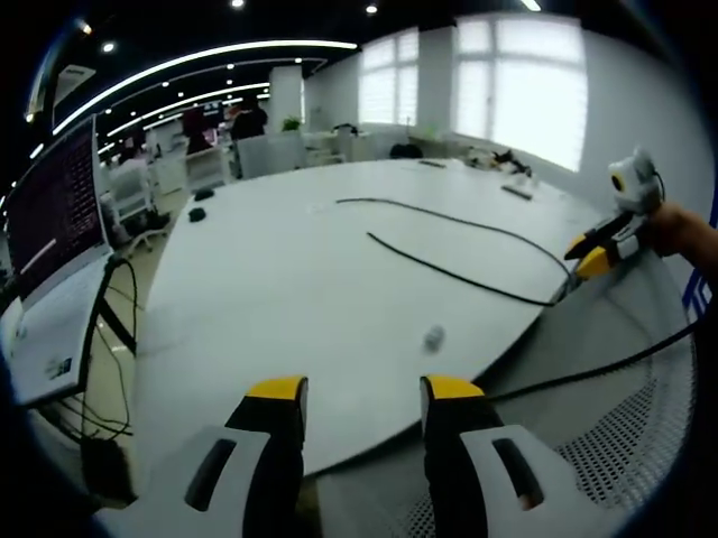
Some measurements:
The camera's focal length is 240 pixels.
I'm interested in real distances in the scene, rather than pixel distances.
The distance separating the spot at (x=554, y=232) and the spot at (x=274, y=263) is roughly 88.3 cm.
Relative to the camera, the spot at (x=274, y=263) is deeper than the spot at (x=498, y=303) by 8.3 cm.
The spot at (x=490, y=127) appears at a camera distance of 192.8 cm.
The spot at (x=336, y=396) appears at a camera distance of 24.3 cm.
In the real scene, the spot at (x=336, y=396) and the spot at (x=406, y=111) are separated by 357.1 cm, point to point.
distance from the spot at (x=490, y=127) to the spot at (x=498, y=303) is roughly 251.3 cm
